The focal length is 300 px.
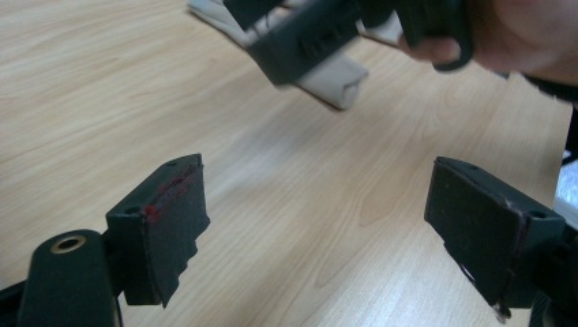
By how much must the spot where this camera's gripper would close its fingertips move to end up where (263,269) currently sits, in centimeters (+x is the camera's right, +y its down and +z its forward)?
(-2.6, 6.3, 8.0)

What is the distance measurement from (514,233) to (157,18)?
397 mm

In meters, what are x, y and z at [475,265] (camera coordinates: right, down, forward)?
(0.049, 0.027, 0.077)

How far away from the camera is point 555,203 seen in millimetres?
284

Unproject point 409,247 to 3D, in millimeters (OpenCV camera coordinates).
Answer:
(91, 63, 220)

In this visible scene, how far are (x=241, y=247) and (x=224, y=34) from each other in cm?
26.1

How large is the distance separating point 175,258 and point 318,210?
0.160 metres

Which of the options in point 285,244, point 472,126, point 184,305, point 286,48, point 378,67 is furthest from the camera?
point 378,67

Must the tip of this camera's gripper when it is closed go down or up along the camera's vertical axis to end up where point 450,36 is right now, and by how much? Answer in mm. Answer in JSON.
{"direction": "up", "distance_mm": 80}

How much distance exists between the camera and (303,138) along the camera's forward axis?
0.269 meters

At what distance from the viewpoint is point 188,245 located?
8.3 centimetres

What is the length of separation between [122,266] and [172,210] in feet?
0.054

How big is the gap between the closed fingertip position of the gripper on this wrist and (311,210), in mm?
117

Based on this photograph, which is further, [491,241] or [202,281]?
[202,281]

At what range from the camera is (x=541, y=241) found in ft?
0.209

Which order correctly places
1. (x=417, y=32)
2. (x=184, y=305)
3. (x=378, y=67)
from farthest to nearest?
(x=378, y=67), (x=184, y=305), (x=417, y=32)

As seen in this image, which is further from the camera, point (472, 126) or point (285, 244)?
point (472, 126)

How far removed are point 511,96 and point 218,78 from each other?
1.194ft

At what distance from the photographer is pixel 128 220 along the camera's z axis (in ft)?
0.208

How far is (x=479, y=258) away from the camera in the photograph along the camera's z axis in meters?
0.075

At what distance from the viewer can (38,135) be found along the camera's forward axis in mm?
225

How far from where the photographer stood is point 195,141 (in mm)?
247

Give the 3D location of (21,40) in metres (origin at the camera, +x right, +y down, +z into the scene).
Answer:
(-0.261, -0.120, 0.287)

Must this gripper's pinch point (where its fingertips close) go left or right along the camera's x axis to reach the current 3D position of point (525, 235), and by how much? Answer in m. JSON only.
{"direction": "right", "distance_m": 0.041}

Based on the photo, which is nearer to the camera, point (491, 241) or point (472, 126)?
point (491, 241)

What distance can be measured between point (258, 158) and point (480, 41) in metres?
0.172

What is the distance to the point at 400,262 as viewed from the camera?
8.33 inches
